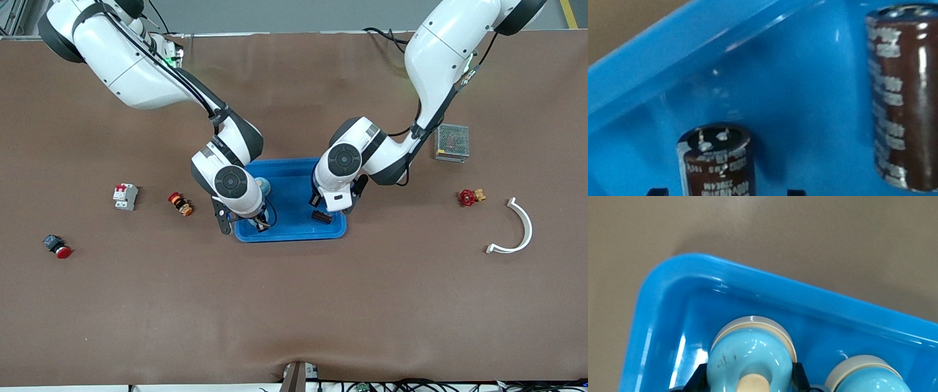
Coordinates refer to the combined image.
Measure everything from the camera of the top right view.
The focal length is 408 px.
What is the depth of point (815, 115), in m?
0.17
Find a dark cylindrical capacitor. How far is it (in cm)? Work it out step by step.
Pixel: (718, 187)
Endpoints: (684, 192), (755, 188)
Span in pixels = sqrt((755 - 684)**2 + (192 - 188)**2) = 71 px
Real span ~ 2.7 cm
Distance = focal length * real span / span in pixels = 408 * 2.7 / 71 = 15.5 cm
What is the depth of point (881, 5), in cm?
14.8
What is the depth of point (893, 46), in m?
0.13
